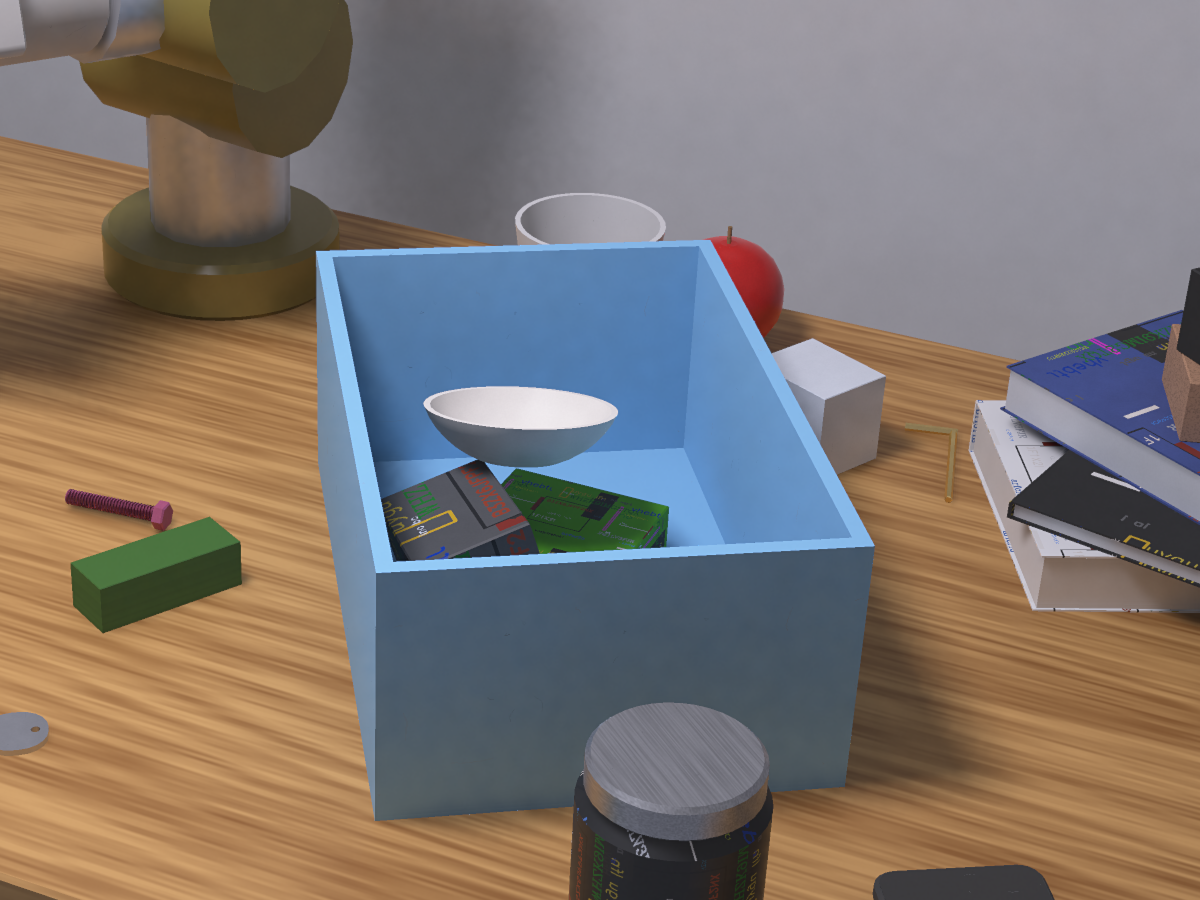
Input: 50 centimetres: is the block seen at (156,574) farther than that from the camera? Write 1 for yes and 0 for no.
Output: 1
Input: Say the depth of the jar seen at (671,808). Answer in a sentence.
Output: The depth is 81.6 centimetres.
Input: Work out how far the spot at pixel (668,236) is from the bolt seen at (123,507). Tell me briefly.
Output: ~65.2 centimetres
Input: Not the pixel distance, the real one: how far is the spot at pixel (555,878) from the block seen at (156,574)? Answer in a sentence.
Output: It comes to 25.9 centimetres.
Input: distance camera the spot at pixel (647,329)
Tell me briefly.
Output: 121.0 centimetres from the camera.
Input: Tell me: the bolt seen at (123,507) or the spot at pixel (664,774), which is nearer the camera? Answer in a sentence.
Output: It looks like the spot at pixel (664,774) is nearer.
